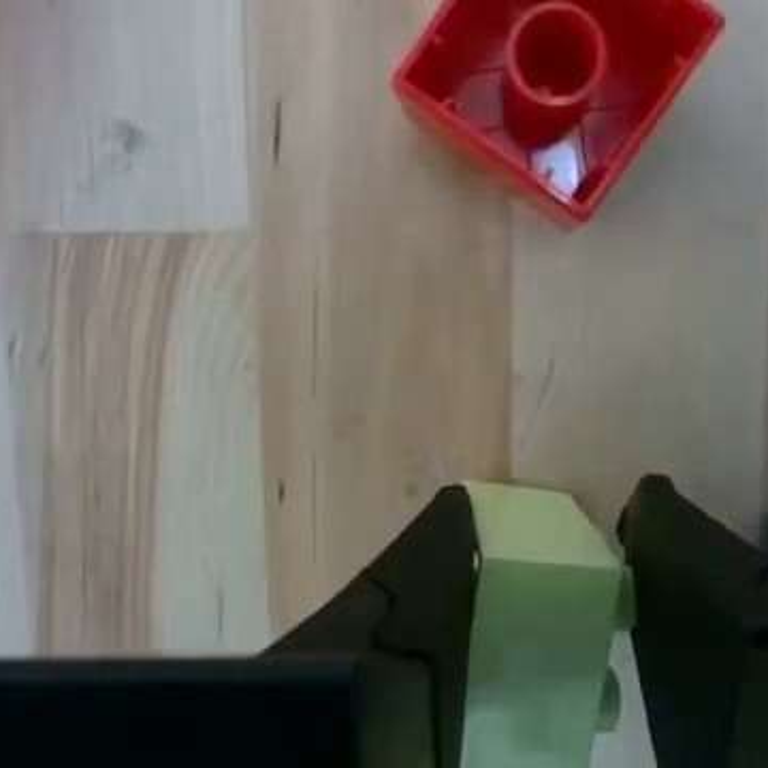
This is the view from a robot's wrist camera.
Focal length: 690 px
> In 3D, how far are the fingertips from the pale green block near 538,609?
24 millimeters.
